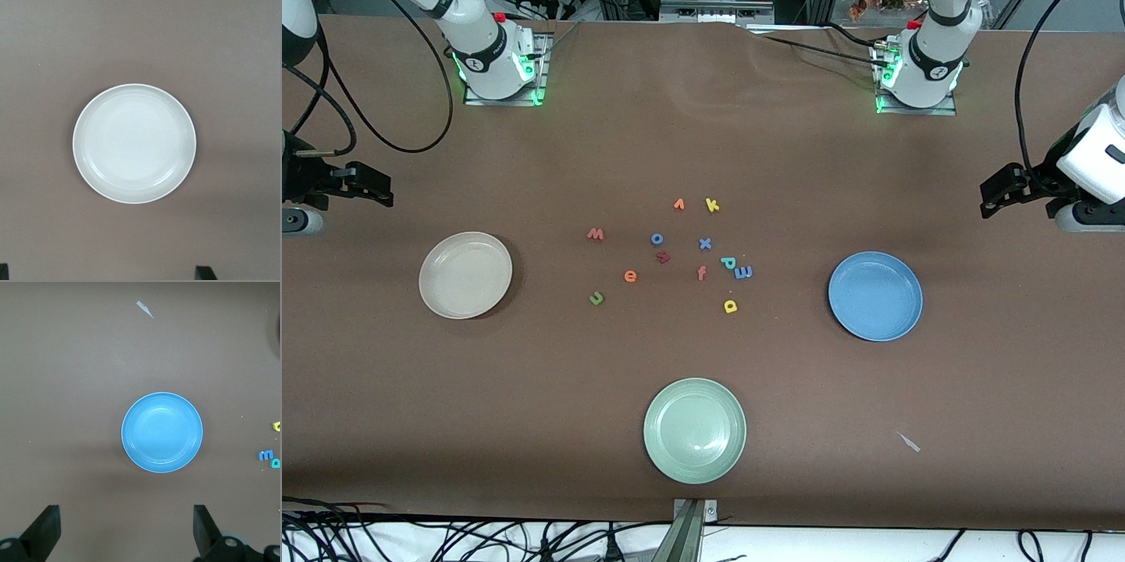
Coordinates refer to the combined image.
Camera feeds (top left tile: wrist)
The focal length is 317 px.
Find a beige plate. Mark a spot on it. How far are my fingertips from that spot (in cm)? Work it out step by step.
Where the fingertips would meet: at (104, 272), depth ~ 16.4 cm
Beige plate: at (135, 143), depth ~ 52.8 cm
Forward = object depth - fingertip depth = 52.8 - 16.4 = 36.4 cm
Right of the fingertips ~ 2.7 cm
Down from the fingertips ~ -8.4 cm
Total distance = sqrt(forward**2 + right**2 + down**2) = sqrt(36.4**2 + 2.7**2 + (-8.4)**2) = 37.5 cm
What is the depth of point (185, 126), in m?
0.505
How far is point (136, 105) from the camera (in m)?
0.510
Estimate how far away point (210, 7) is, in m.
0.474
